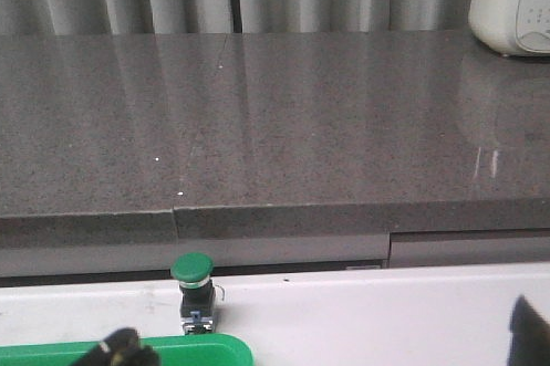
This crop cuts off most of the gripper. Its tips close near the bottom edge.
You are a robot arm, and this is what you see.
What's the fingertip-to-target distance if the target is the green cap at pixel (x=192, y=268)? Distance is 40.8 cm.
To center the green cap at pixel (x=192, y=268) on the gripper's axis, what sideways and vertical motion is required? Move 12.3 cm left and 15.4 cm down.
